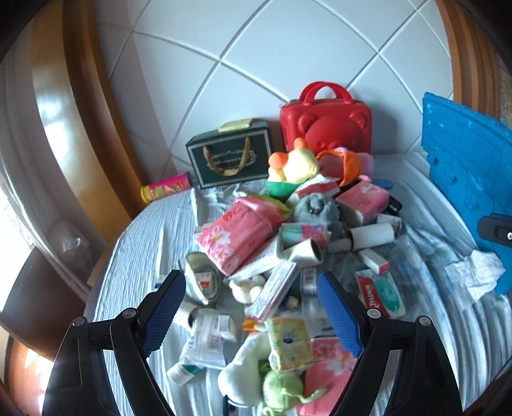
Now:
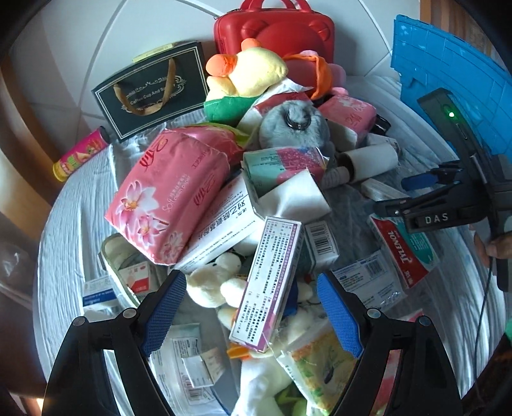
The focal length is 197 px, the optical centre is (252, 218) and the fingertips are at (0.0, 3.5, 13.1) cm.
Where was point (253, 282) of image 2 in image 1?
[266, 287]
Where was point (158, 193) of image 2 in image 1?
[231, 236]
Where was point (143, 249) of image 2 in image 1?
[216, 262]
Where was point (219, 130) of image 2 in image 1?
[272, 205]
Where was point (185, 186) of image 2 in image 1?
[246, 236]
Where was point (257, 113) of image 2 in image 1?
[297, 197]
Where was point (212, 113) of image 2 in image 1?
[271, 190]
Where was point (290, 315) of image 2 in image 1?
[281, 310]
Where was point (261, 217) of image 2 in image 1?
[280, 259]
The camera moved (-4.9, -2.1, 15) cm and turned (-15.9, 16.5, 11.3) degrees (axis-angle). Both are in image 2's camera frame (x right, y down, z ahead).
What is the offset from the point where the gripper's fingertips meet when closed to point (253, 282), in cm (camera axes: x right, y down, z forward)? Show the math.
Match in image 1: (266, 287)
Lens distortion: small
Corrected for the turn = (266, 287) rotated by (15.9, -16.5, -11.3) degrees = (217, 232)
Disparity in y = 232 - 282 = -50 px
Pixels from centre = 232 - 218 = 14 px
Depth = (focal length * move down - pixels from centre * move ahead) / disparity = (197 * (-2.1) - 14 * 15) / (-50) = (-413.7 - 210) / (-50) = -623.7 / (-50) = 12.5 cm
Right of the camera = (x - centre x) * depth / focal length = (253 - 252) * 12.5 / 197 = 0.1 cm
Down from the camera = (y - centre y) * depth / focal length = (282 - 218) * 12.5 / 197 = 4.1 cm
Offset = (right, down, depth) - fingertips = (0.1, 4.1, 12.5) - (0.0, 3.5, 13.1) = (0.1, 0.6, -0.6) cm
Between the fingers? yes
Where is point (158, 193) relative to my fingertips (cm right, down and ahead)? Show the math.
Match in image 1: (231, 236)
Lens distortion: too large to triangulate
Depth by eye: about 15.3 cm
Right of the camera: about -7.9 cm
Down from the camera: about -2.1 cm
Offset = (right, down, depth) - fingertips = (-7.9, -2.1, 15.3) - (0.0, 3.5, 13.1) = (-7.9, -5.6, 2.2) cm
Between the fingers? no
